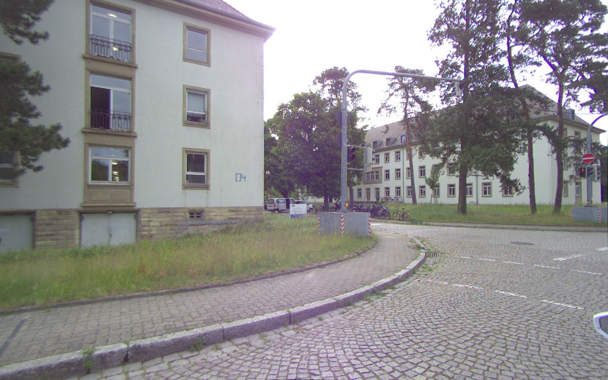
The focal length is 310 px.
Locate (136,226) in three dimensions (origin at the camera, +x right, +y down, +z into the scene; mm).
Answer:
(-8956, 1760, 16465)

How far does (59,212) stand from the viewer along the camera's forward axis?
14689mm

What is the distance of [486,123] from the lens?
908 inches

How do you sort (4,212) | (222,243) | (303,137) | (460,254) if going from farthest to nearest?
(303,137) → (4,212) → (460,254) → (222,243)

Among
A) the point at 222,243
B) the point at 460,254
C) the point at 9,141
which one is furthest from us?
the point at 9,141

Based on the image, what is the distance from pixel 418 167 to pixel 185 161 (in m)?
47.7

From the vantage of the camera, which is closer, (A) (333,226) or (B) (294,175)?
(A) (333,226)

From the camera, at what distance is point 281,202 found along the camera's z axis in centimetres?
4099

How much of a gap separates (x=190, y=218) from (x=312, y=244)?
1122 cm

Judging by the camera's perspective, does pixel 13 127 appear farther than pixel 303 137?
No

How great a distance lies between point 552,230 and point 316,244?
1259 centimetres

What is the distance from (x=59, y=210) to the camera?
1467cm

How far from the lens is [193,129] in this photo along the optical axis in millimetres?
17854

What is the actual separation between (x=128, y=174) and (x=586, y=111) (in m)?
24.7

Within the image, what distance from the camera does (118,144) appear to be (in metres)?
16.1

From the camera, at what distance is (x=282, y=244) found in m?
8.55

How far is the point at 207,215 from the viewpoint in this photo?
18.2 meters

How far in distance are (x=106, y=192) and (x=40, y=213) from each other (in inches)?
108

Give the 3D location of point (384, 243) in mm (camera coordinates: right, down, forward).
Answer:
(2642, 1646, 10489)

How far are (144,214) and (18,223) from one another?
16.8 feet

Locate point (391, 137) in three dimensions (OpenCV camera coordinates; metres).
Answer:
(18.01, -11.20, 65.97)

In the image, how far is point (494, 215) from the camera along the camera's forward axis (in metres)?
22.1

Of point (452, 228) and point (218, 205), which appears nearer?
point (452, 228)
